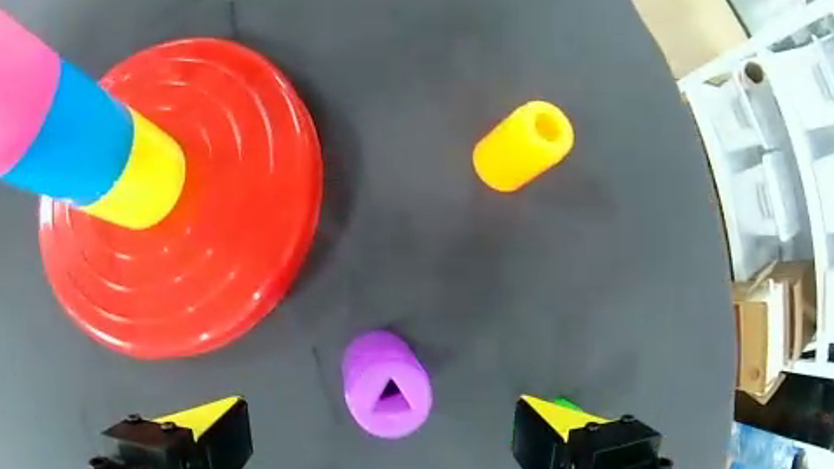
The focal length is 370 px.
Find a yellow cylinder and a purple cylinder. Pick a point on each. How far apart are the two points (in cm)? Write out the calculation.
Yellow cylinder: at (529, 142), depth ≈ 13.9 cm
Purple cylinder: at (386, 380), depth ≈ 12.9 cm
Gap across the image ≈ 11.0 cm
Depth gap = 13.9 − 12.9 = 1.0 cm
Straight-line distance = √(gap across the image² + depth gap²) = √(11.0² + 1.0²) = 11.0 cm
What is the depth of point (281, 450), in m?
0.172
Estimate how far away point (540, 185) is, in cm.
18.9
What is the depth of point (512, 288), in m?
0.187
